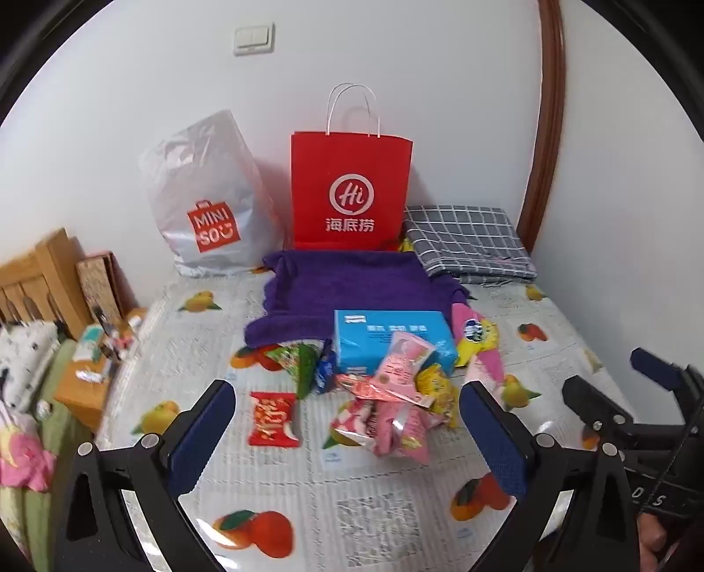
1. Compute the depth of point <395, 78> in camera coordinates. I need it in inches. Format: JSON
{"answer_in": 17.5}
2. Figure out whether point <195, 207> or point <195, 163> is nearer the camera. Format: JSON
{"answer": "point <195, 163>"}
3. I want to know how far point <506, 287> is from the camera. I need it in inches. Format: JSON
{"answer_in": 22.2}
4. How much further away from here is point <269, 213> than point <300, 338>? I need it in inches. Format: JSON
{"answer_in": 3.8}
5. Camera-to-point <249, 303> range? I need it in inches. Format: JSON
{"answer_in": 17.9}
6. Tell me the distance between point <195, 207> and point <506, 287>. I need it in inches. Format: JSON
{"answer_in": 27.1}
